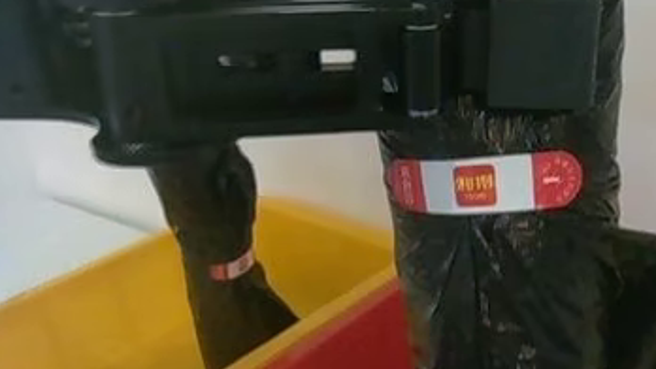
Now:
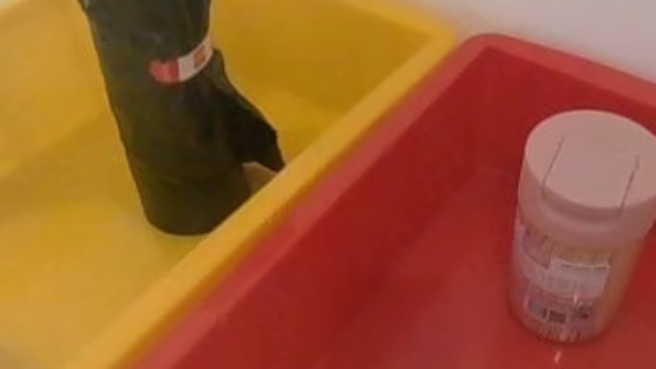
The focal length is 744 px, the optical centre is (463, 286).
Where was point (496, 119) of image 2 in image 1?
hidden
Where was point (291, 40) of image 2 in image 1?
[323, 263]
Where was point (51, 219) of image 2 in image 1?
out of view
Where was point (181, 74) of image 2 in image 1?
[230, 274]
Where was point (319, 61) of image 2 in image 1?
[340, 276]
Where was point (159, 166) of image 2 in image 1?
[214, 339]
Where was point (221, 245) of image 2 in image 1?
out of view
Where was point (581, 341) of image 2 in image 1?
out of view
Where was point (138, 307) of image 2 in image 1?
out of view
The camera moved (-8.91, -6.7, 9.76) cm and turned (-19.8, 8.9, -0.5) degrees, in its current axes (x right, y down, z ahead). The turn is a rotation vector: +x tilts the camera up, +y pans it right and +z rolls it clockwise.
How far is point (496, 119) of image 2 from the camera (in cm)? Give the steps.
Match in image 1: hidden, so can't triangulate
Depth by eye: about 33.7 cm
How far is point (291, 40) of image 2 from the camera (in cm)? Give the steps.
Match in image 1: (323, 263)
Lens distortion: small
Corrected for the turn = (323, 263) rotated by (19.8, -8.9, 0.5) degrees = (183, -18)
Shift in x = 183 - 291 = -108 px
Pixels from centre = 183 - 463 = -280 px
Depth = (focal length * move right - pixels from centre * move ahead) / shift = (744 * (-8.91) - (-280) * 9.76) / (-108) = (-6629.04 - (-2732.8)) / (-108) = -3896.24 / (-108) = 36.1 cm
